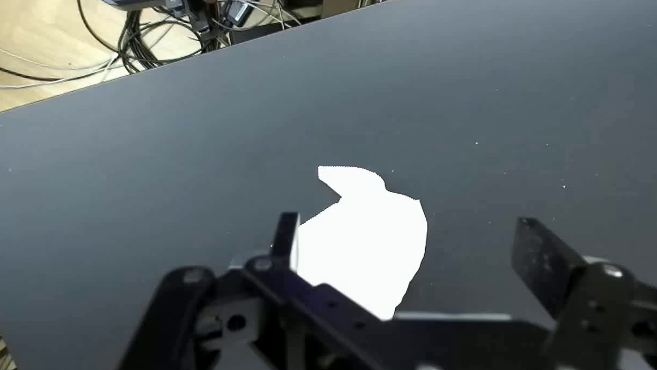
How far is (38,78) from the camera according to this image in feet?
4.692

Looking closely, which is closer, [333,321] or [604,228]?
[333,321]

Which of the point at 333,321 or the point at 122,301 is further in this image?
the point at 122,301

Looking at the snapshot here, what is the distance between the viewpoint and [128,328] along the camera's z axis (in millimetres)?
555

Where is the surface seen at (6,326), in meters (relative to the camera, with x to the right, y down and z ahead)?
(-0.437, 0.192, 0.544)

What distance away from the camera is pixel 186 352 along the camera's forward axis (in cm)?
8.3

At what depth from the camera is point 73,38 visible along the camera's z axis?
4.655ft

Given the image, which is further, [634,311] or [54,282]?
[54,282]

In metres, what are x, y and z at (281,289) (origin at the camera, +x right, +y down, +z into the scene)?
(-0.012, 0.027, 0.104)

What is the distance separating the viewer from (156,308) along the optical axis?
9.6cm

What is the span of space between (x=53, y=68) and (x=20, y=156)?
3.781 ft

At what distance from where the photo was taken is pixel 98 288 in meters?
0.543

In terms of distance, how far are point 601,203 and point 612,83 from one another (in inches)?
6.66

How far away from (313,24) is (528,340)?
491 millimetres

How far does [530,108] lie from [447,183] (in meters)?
0.151

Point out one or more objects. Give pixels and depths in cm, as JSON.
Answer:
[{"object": "cloth", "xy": [364, 242], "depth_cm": 55.5}]

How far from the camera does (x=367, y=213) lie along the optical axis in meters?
0.549

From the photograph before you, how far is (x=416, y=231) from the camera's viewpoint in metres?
0.557
